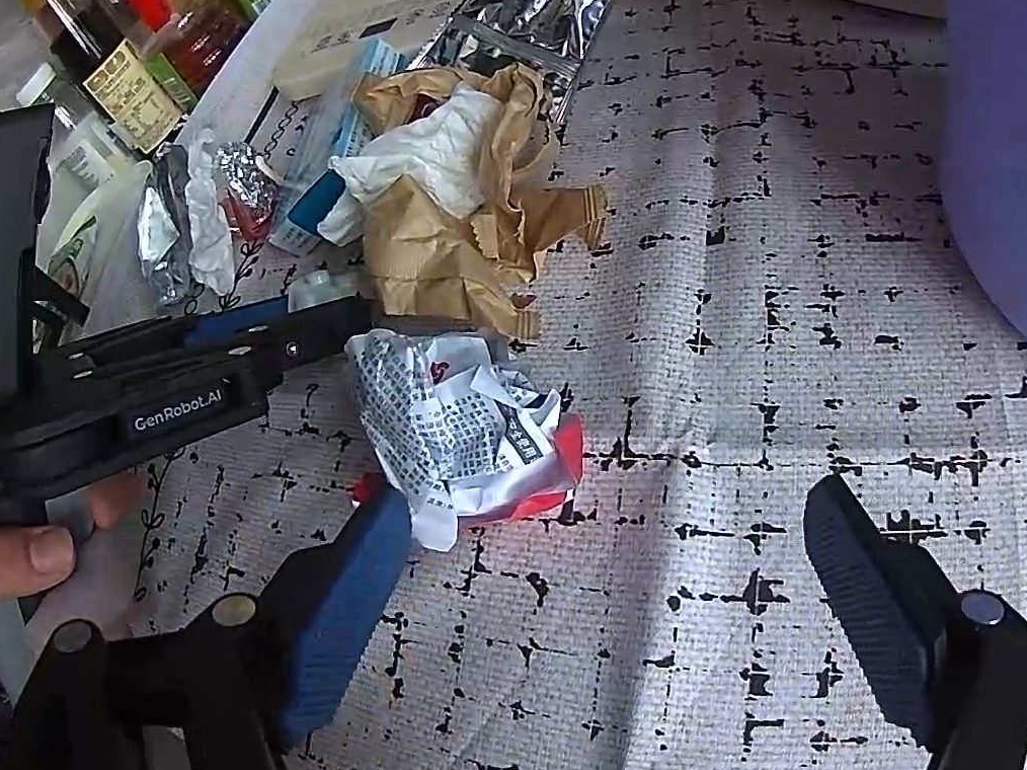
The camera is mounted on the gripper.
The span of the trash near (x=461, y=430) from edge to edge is 4.7 centimeters.
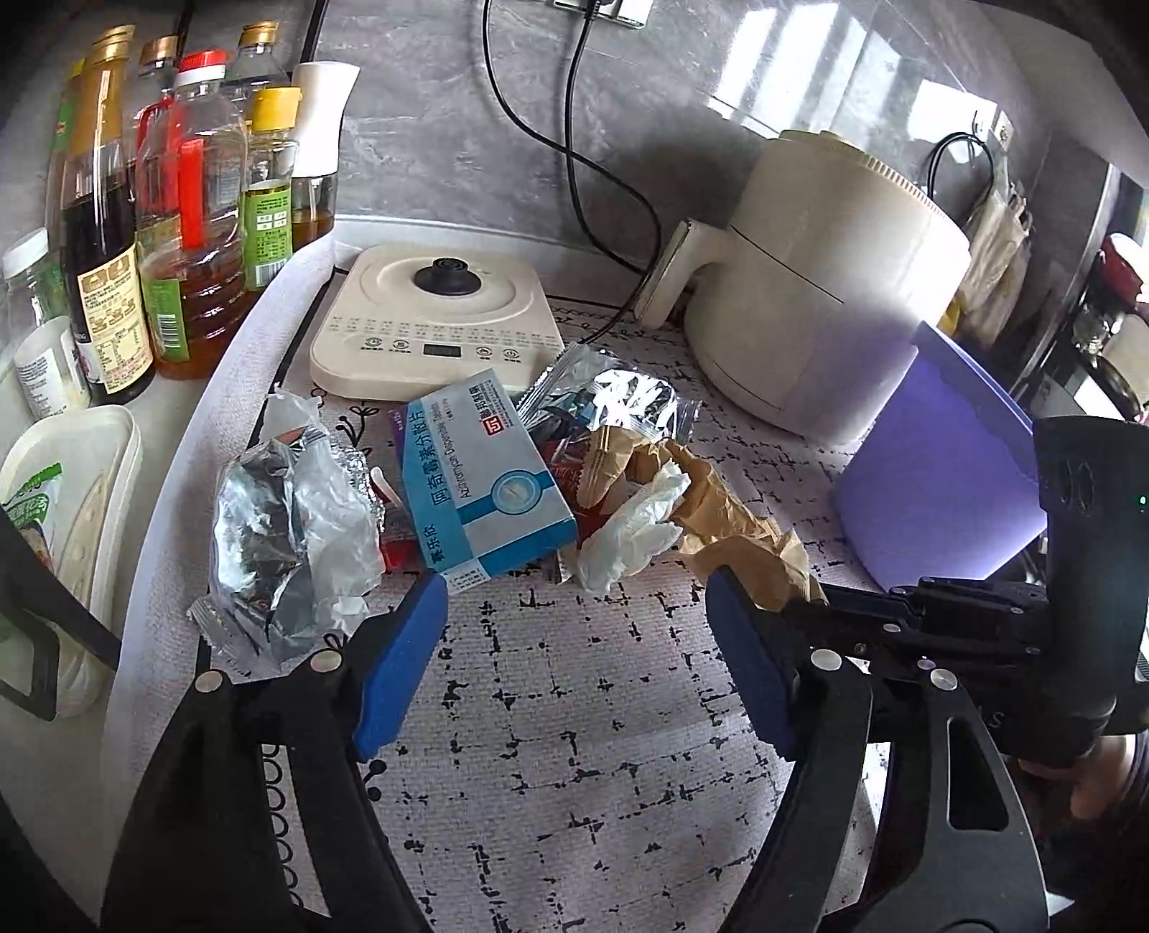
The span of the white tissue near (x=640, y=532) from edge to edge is 2.5 centimeters.
